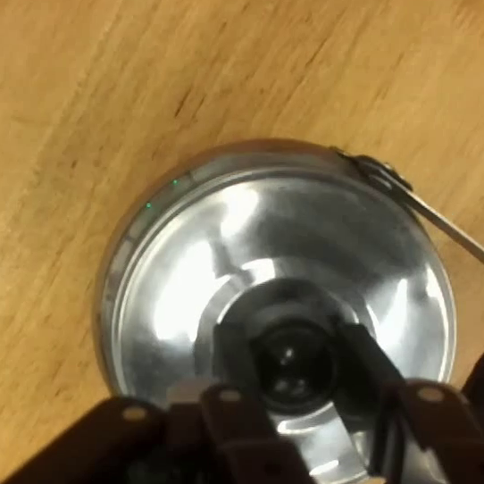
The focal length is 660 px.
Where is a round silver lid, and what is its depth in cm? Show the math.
Position in the image: (265, 216)
Edges: (100, 282), (436, 253)
Size in the image = sqrt((436 - 100)^2 + (282 - 253)^2) = 337 px
True size ≈ 9.4 cm
Depth = focal length * true size / size in the image = 660 * 9.4 / 337 = 18.4 cm
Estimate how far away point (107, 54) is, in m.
0.246
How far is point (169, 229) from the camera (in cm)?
18.0
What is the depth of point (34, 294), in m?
0.261
